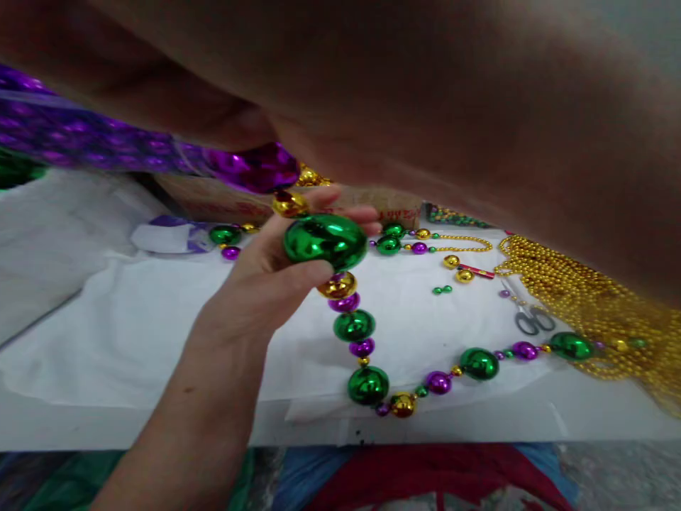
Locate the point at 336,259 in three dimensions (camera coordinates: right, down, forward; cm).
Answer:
(-0.2, 0.4, 16.1)

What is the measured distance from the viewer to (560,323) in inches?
12.77

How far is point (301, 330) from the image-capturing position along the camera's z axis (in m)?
0.41

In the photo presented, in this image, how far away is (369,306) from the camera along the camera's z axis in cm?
44.4

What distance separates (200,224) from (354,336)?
0.48 metres

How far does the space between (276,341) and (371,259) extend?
0.877 ft

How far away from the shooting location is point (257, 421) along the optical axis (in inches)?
13.58

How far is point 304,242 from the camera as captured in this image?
0.508 feet

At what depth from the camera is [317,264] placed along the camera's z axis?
0.440 feet

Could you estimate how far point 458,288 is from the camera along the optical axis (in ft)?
1.40

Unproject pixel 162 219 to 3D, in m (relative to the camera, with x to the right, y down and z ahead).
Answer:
(-0.377, -0.107, 0.623)

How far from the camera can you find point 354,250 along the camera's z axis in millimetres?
163

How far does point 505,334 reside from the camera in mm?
350

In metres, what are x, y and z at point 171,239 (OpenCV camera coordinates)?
(-0.324, -0.043, 0.559)
